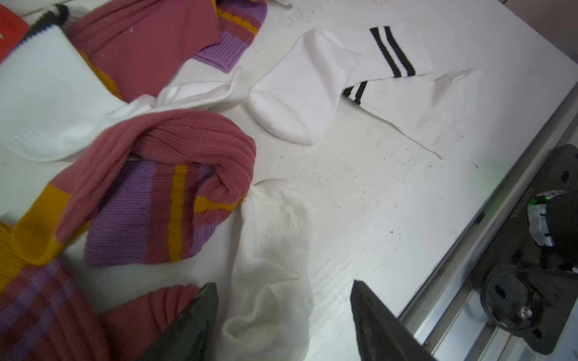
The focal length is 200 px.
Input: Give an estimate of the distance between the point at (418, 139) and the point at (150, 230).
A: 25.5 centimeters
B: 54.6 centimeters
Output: A
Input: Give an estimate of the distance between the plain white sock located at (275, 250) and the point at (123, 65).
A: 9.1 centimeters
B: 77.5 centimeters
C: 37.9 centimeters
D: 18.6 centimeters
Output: D
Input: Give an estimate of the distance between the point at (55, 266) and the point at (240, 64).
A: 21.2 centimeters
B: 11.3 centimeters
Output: A
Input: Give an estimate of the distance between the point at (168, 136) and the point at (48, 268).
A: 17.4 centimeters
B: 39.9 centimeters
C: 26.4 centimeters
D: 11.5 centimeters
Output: D
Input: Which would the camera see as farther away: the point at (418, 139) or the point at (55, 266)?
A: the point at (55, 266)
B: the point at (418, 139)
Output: B
